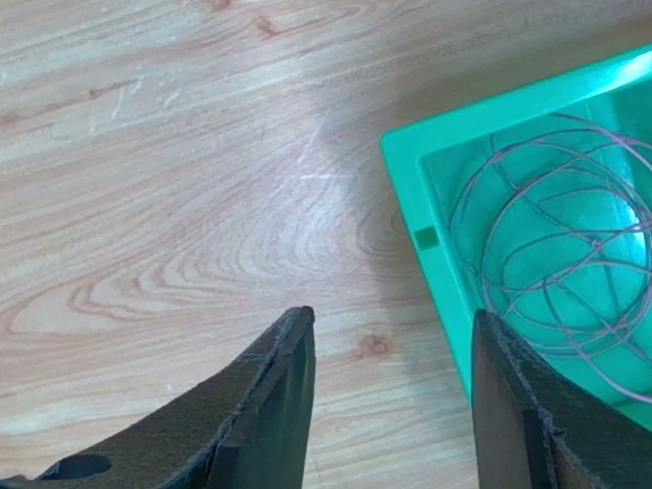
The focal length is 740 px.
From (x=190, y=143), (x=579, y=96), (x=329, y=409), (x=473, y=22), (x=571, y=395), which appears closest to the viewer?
(x=571, y=395)

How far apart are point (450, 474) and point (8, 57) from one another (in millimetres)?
262

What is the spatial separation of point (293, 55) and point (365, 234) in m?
0.08

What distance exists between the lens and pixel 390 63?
0.30 meters

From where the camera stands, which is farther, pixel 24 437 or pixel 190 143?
pixel 24 437

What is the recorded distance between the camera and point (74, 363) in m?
0.34

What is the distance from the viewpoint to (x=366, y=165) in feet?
1.01

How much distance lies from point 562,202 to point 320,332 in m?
0.12

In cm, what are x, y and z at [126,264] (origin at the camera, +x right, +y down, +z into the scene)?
(-8.5, 0.8, 32.8)

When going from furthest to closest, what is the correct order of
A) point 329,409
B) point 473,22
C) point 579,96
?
point 329,409, point 473,22, point 579,96

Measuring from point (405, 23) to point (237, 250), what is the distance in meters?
0.12

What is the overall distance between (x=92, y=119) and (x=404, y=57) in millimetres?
131

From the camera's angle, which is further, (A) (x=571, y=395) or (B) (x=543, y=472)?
(A) (x=571, y=395)

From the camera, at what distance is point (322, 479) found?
34.5cm

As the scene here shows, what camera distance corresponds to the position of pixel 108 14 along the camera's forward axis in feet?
0.99

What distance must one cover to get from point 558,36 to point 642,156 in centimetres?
5.9

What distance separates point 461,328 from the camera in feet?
0.78

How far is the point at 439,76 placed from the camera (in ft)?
0.97

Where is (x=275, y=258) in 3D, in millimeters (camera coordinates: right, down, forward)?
(-20, 6, 321)

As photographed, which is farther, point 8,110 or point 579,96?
point 8,110

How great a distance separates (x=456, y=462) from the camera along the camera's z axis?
336mm

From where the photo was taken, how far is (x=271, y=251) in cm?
32.0

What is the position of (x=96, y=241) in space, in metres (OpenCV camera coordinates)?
(-0.097, -0.001, 0.327)
